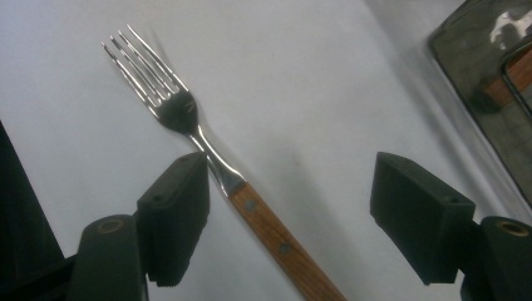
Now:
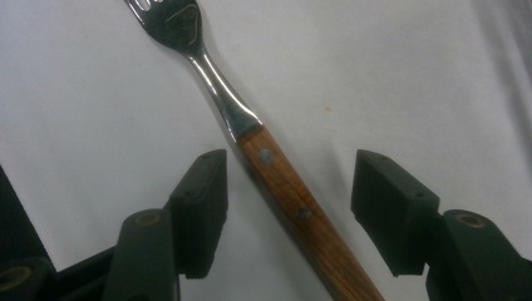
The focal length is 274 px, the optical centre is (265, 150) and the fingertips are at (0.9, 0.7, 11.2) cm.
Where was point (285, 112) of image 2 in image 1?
[264, 169]
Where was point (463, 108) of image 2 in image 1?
[405, 152]
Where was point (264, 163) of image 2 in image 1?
[249, 211]
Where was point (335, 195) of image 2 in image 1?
[311, 231]
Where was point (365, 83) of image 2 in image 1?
[324, 141]
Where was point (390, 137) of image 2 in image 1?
[350, 180]
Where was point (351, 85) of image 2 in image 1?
[314, 144]
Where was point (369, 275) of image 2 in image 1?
[346, 297]
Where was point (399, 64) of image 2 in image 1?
[349, 124]
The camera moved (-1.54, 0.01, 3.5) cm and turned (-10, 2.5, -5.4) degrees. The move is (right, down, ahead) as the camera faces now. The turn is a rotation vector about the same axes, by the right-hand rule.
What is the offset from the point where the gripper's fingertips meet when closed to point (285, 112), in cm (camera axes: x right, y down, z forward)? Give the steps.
In image 1: (264, 169)
Lens distortion: small
Corrected for the turn = (264, 169) rotated by (10, -2.5, 5.4) degrees = (252, 120)
Shift in x = 252 - 285 = -33 px
Pixels from centre = 252 - 265 = -13 px
Depth = (focal length * move right - pixels from centre * move ahead) / shift = (274 * (-1.54) - (-13) * 3.5) / (-33) = (-421.96 - (-45.5)) / (-33) = -376.46 / (-33) = 11.4 cm
Right of the camera = (x - centre x) * depth / focal length = (285 - 265) * 11.4 / 274 = 0.8 cm
Down from the camera = (y - centre y) * depth / focal length = (112 - 150) * 11.4 / 274 = -1.6 cm
From the fingertips = (right, down, depth) - fingertips = (0.8, -1.6, 11.4) - (0.9, 0.7, 11.2) = (-0.1, -2.3, 0.2) cm
Between the fingers? no
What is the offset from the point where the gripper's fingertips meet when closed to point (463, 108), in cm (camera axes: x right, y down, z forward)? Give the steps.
In image 1: (405, 152)
Lens distortion: small
Corrected for the turn = (405, 152) rotated by (10, -2.5, 5.4) degrees = (393, 117)
Shift in x = 393 - 463 = -70 px
Pixels from centre = 393 - 265 = 128 px
Depth = (focal length * move right - pixels from centre * move ahead) / shift = (274 * (-1.54) - 128 * 3.5) / (-70) = (-421.96 - 448) / (-70) = -869.96 / (-70) = 12.4 cm
Right of the camera = (x - centre x) * depth / focal length = (463 - 265) * 12.4 / 274 = 9.0 cm
Down from the camera = (y - centre y) * depth / focal length = (108 - 150) * 12.4 / 274 = -1.9 cm
From the fingertips = (right, down, depth) - fingertips = (9.0, -1.9, 12.4) - (0.9, 0.7, 11.2) = (8.1, -2.6, 1.2) cm
Between the fingers? no
